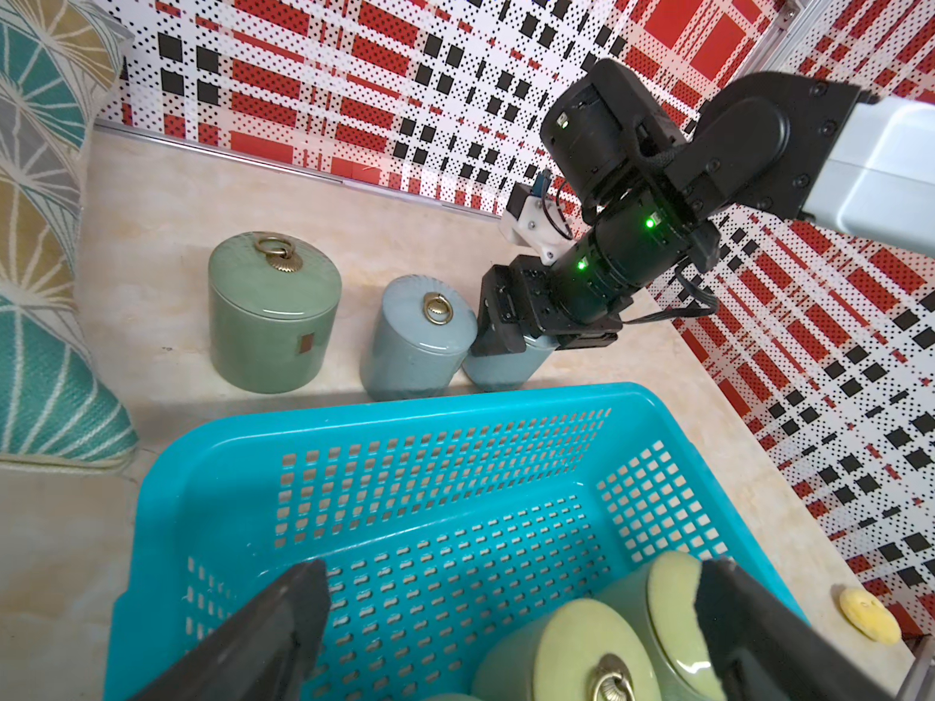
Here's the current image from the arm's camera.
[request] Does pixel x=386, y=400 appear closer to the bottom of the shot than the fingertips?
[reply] no
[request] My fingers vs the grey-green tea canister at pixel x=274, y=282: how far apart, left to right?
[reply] left: 15.5 cm
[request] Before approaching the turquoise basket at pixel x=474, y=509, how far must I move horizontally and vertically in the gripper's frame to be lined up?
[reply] left: 2.8 cm, down: 16.7 cm
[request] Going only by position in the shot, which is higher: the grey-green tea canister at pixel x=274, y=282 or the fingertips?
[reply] the grey-green tea canister at pixel x=274, y=282
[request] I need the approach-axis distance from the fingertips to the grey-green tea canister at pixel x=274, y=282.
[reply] 19.6 cm
